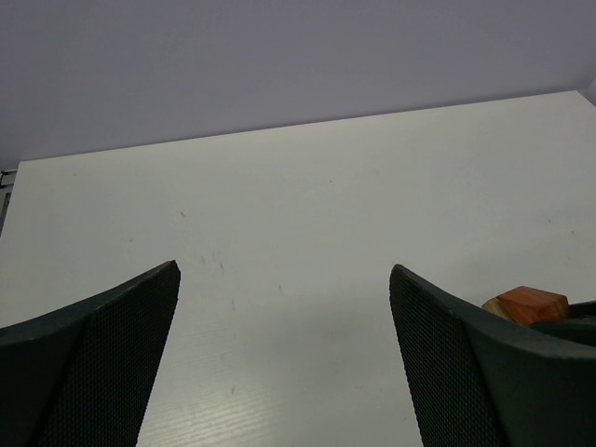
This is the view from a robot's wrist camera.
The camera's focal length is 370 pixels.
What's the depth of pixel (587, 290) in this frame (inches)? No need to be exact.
Roughly 20 in.
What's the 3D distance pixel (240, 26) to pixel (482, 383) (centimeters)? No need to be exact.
Roughly 57 cm.
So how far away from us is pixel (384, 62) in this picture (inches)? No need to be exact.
Roughly 25 in.
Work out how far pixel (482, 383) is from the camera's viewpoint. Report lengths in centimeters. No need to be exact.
Roughly 7 cm.
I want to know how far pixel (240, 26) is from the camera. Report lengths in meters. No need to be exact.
Roughly 0.52 m.
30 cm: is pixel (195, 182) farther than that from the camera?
Yes.
